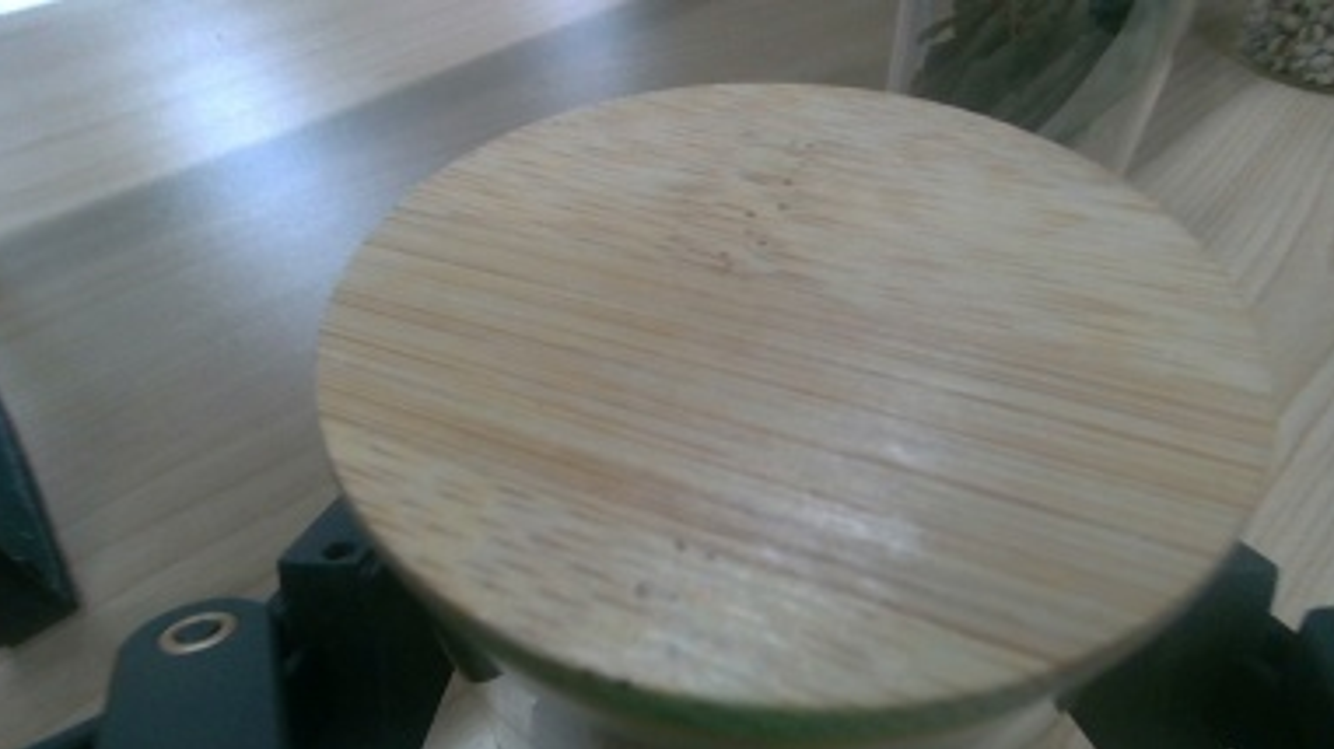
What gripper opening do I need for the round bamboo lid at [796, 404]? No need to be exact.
56 mm
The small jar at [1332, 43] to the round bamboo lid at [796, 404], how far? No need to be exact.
301 mm
